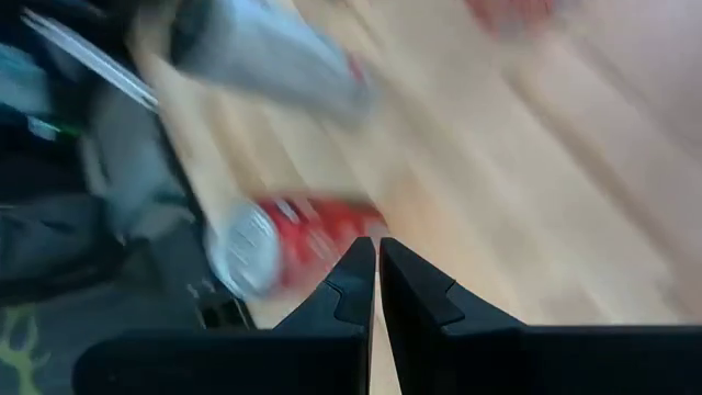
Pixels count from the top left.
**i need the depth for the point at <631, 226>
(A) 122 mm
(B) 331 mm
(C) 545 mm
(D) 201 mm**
(D)

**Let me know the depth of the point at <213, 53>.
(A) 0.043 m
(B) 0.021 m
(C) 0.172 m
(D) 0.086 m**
(C)

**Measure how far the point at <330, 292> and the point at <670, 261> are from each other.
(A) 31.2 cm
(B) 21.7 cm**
(B)

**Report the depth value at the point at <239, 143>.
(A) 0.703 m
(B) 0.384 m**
(B)

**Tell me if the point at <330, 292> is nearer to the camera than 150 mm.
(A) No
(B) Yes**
(B)

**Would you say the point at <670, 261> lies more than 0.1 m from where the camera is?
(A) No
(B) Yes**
(B)

